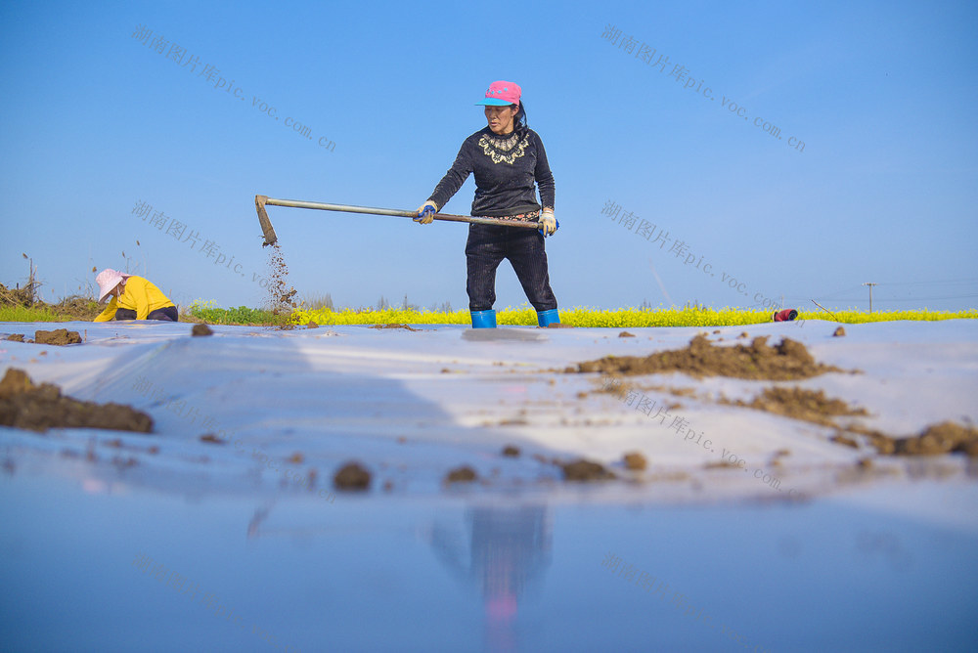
In camera coordinates, the black pants located at (519, 258) has a depth of 15 feet.
The longest visible dimension of the woman holding hoe located at (505, 200) is 5 feet.
The width across the dark sweater located at (500, 173) works out to 2 feet.
Seen from the camera, the dark sweater located at (500, 173) lies at a depth of 15 feet.
The real-world length of the hoe located at (348, 208) comes to approximately 6 feet.
